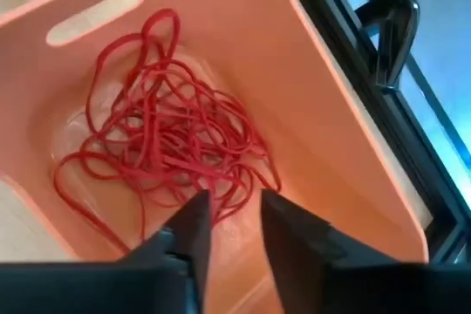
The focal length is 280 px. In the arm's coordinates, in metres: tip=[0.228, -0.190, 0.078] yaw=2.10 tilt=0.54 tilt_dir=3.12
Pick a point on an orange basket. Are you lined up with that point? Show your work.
Orange basket: pixel (10, 85)
Going straight down, the gripper lands at: (186, 194)
Error right in the image ~ -0.085 m
Error up in the image ~ 0.046 m
Image right, in the arm's axes = (cos(yaw), sin(yaw)) = (cos(2.10), sin(2.10)) = (-0.505, 0.863)
Image up, in the arm's axes = (-sin(yaw), cos(yaw)) = (-0.863, -0.505)
Move = error right * image right + error up * image up = -0.085 * (-0.505, 0.863) + 0.046 * (-0.863, -0.505) = (0.003, -0.097) m
New position = tip + move = (0.228, -0.190) + (0.003, -0.097) = (0.231, -0.287) m
Length of the move = sqrt(0.003**2 + (-0.097)**2) = 0.097 m
Lined up (within 0.02 m)? 0.097 >= 0.02, so no
